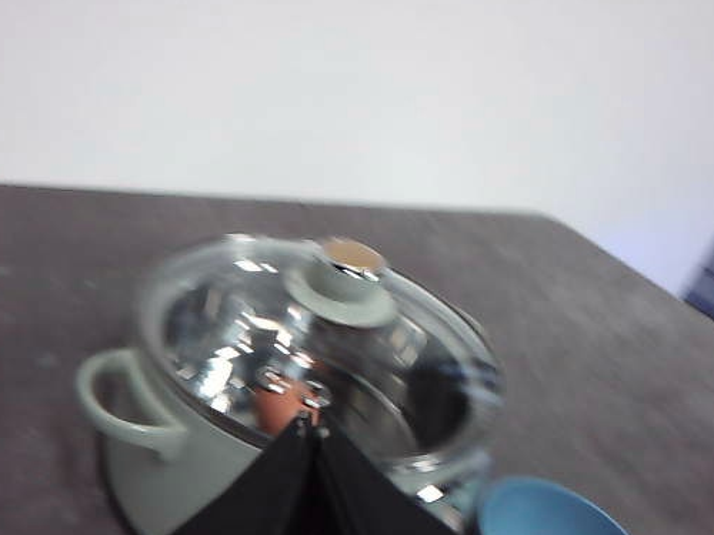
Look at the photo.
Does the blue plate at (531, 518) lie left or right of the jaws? right
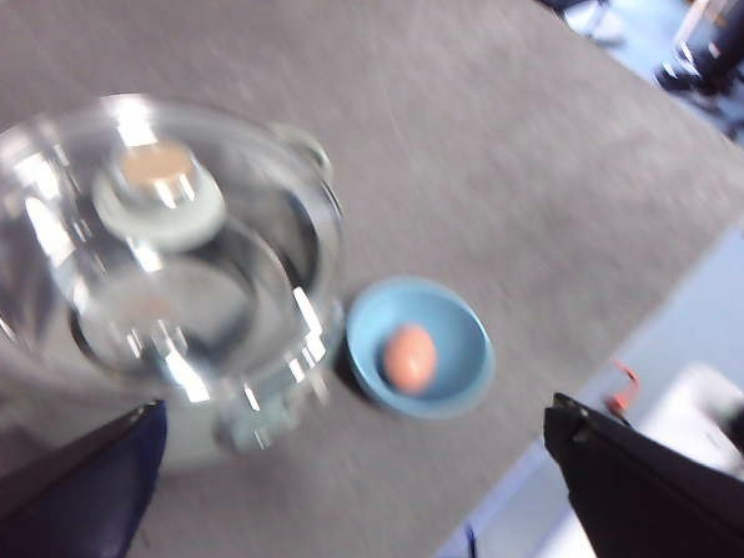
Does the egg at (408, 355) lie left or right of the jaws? right
